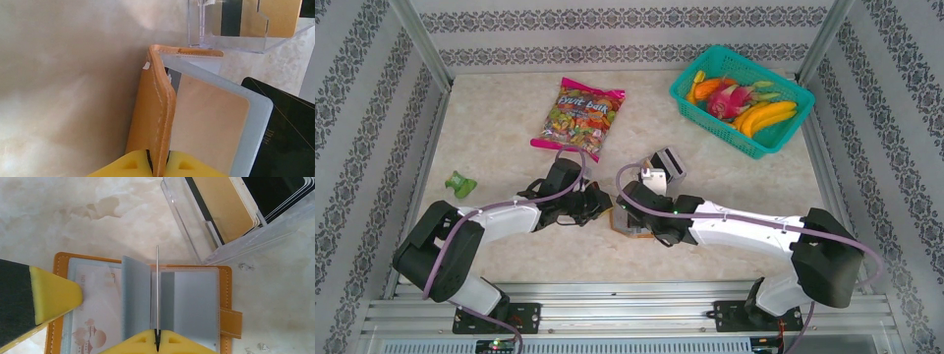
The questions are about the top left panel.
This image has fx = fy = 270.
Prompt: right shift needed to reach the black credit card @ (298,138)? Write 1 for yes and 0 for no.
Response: 1

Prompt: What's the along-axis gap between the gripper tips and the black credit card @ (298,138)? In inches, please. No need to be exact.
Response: approx. 1 in

